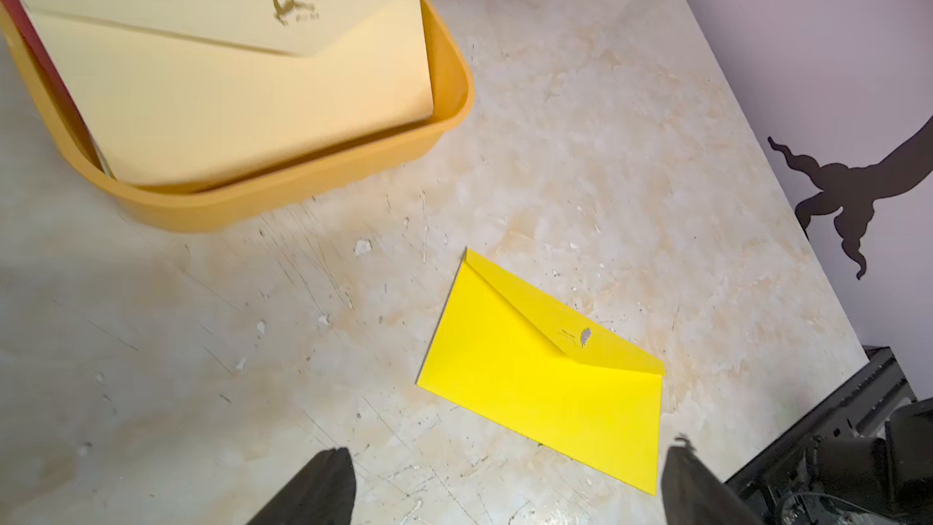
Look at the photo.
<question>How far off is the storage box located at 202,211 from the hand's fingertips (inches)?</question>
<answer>roughly 8.3 in</answer>
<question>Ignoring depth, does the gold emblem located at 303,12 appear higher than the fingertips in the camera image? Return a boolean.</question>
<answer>true</answer>
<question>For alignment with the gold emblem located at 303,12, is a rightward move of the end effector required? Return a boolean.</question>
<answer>false</answer>
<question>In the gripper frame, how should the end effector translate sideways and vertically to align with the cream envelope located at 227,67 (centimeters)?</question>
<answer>left: 15.5 cm / up: 6.0 cm</answer>
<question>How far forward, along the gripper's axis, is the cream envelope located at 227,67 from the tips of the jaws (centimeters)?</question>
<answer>roughly 19.5 cm</answer>
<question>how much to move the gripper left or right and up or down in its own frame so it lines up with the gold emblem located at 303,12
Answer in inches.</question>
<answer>left: 4.8 in / up: 3.4 in</answer>
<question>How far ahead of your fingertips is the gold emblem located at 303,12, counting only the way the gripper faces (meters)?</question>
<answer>roughly 0.231 m</answer>
